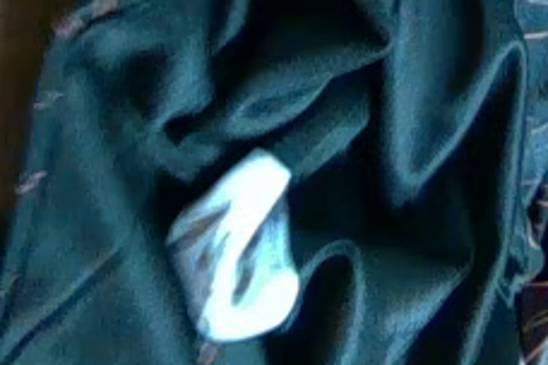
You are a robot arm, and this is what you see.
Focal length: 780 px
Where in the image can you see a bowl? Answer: No bowl in view, so I can't say.
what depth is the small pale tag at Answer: Close to 15.8 centimeters.
